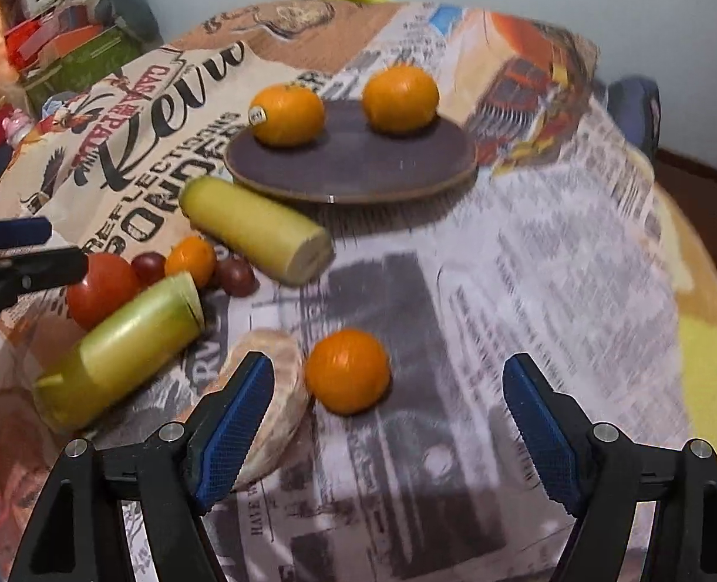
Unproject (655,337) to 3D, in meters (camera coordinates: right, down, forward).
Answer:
(0.182, 0.032, 0.169)

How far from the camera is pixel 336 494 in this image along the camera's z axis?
14.2 centimetres

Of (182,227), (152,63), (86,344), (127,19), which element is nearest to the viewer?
(86,344)

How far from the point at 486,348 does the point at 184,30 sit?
170.2 centimetres

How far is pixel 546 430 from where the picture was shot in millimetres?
74

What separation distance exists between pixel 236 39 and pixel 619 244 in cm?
53.3

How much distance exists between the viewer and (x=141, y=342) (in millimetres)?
156

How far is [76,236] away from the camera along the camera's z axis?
0.245 meters

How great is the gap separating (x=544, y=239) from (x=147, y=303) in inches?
9.38

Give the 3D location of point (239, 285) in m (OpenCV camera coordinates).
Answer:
(-0.067, -0.003, 0.197)

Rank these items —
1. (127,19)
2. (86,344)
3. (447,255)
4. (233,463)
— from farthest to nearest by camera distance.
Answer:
(127,19) > (447,255) > (86,344) > (233,463)

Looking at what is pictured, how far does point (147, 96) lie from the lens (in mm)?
366

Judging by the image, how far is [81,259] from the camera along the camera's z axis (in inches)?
5.65

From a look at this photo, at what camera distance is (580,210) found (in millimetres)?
225

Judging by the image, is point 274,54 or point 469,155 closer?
point 469,155

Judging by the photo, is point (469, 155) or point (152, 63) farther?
point (152, 63)

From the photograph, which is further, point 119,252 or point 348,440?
point 119,252

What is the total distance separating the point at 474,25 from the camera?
398 millimetres

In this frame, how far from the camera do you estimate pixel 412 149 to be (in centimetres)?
27.8

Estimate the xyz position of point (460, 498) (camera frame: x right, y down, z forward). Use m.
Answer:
(0.043, 0.093, 0.137)

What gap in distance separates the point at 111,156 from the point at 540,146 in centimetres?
41.8

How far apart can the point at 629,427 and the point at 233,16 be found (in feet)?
2.279

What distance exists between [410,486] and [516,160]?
25.3cm
